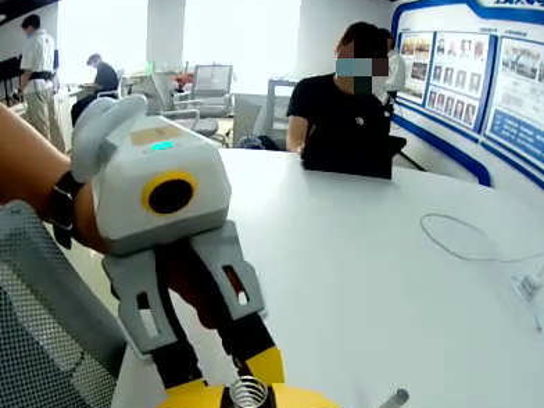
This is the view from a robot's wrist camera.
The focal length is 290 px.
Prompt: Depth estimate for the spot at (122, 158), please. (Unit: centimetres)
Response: Approximately 11.9 cm

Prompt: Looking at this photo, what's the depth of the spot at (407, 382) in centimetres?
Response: Approximately 21.8 cm

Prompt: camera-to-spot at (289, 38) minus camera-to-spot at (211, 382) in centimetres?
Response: Approximately 371.8 cm

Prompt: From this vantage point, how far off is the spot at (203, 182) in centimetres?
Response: Approximately 14.3 cm

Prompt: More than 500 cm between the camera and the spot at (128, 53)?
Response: No

